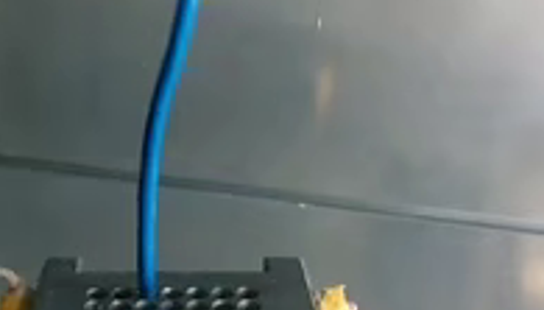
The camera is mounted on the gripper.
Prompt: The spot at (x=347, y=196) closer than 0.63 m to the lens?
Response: yes

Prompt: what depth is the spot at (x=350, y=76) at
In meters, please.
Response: 0.252

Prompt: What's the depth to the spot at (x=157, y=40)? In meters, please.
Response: 0.251

